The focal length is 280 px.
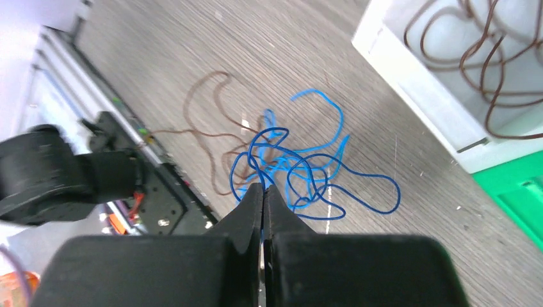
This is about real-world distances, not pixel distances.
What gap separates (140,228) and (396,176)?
32.0 centimetres

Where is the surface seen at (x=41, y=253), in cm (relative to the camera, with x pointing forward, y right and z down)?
(53.7, -44.5, 19.0)

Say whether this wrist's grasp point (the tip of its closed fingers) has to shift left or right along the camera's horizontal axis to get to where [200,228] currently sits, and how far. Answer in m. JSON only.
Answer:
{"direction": "left", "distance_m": 0.077}

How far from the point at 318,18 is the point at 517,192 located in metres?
0.19

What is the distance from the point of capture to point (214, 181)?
0.31 metres

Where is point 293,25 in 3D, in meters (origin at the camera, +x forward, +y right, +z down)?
(0.253, 0.023, -0.121)

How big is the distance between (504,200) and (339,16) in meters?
0.18

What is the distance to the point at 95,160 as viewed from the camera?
30.9cm

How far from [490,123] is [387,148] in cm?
6.8

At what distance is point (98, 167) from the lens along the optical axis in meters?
0.30

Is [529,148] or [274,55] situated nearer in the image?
[529,148]

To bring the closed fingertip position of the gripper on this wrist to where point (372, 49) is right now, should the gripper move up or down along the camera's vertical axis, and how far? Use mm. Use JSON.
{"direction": "up", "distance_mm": 92}

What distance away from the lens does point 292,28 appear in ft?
0.83

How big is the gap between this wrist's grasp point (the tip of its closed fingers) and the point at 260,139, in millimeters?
134

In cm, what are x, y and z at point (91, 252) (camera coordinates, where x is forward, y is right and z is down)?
(3.3, -2.1, 1.1)

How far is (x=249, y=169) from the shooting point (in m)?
0.29

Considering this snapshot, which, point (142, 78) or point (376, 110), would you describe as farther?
point (142, 78)

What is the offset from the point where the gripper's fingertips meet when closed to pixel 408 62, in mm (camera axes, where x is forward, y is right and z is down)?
(25, 92, -78)

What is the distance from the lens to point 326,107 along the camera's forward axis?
245 mm

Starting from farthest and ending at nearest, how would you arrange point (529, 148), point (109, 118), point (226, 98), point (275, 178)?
point (109, 118) > point (226, 98) > point (275, 178) > point (529, 148)

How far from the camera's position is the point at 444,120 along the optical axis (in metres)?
0.17

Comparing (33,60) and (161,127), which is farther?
(33,60)

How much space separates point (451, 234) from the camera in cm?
20.7

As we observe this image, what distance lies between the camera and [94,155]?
31.5cm

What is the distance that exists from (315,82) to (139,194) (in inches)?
10.26

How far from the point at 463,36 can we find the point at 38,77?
24.10 inches

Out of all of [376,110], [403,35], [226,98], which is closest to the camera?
[403,35]
